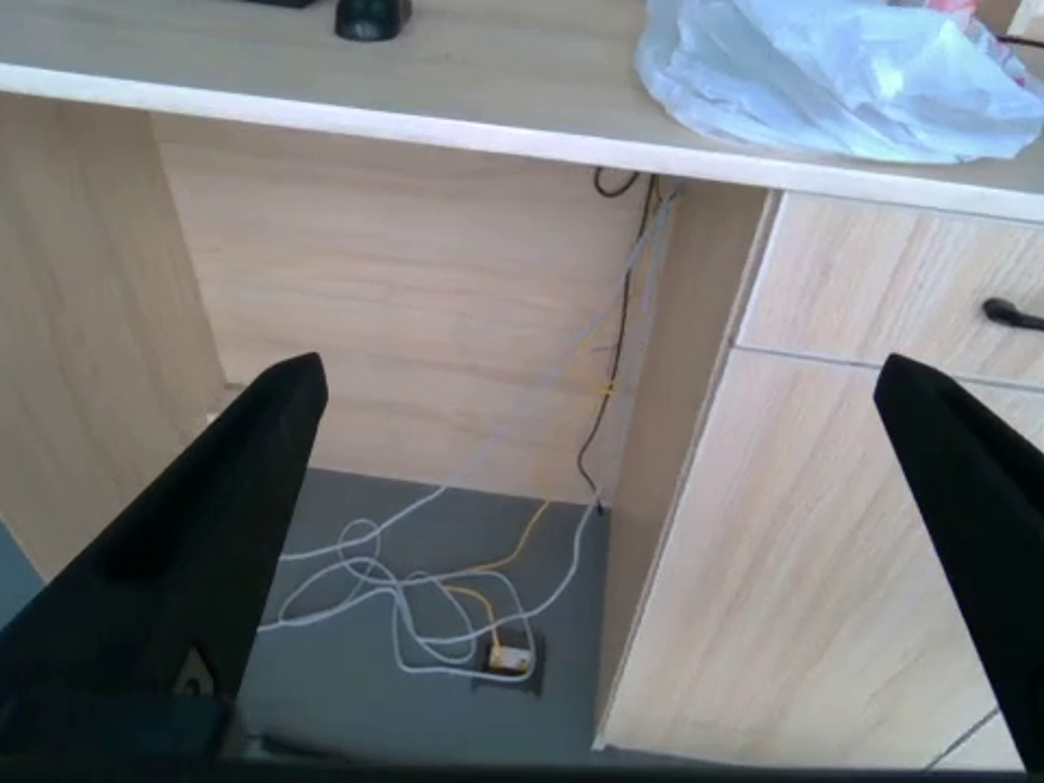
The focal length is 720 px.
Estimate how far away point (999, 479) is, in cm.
9.8
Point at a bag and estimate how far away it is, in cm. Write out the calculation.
Pixel: (871, 79)
Endpoints: (644, 81), (1040, 81)
Size in the image = 1040 - 644 = 396 px
True size ≈ 22.3 cm
Depth = focal length · true size / size in the image = 720 · 22.3 / 396 = 40.5 cm
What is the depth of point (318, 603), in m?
1.184
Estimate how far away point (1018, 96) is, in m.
0.376
